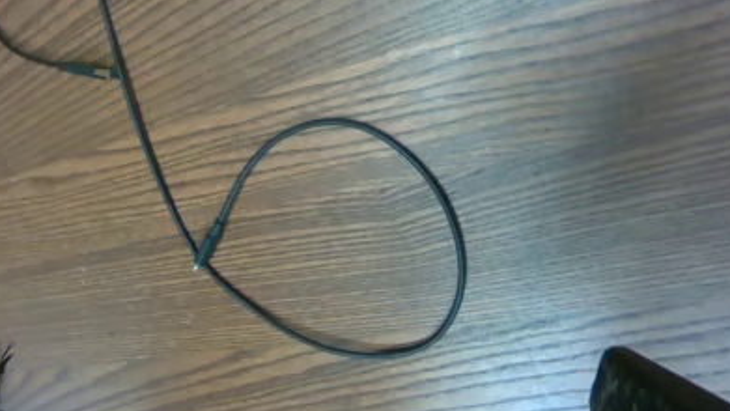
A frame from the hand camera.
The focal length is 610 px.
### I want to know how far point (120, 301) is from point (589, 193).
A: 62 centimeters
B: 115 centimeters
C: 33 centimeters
C

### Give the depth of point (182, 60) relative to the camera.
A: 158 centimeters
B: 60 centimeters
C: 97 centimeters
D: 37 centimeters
D

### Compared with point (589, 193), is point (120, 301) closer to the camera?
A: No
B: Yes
A

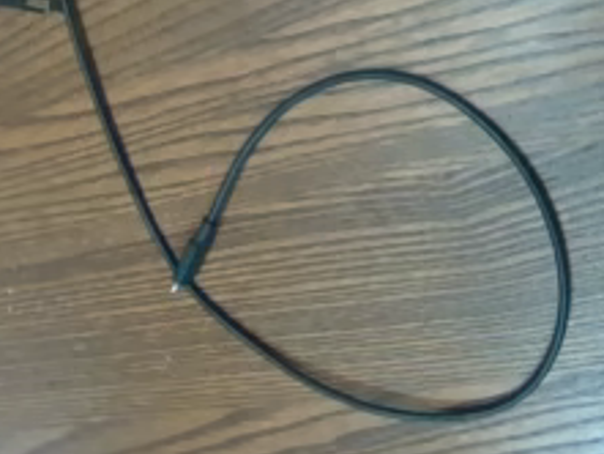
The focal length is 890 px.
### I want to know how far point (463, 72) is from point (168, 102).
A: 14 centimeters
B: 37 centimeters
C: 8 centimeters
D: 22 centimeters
A

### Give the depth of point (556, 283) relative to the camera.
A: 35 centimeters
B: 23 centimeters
A

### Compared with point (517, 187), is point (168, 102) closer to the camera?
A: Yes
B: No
B

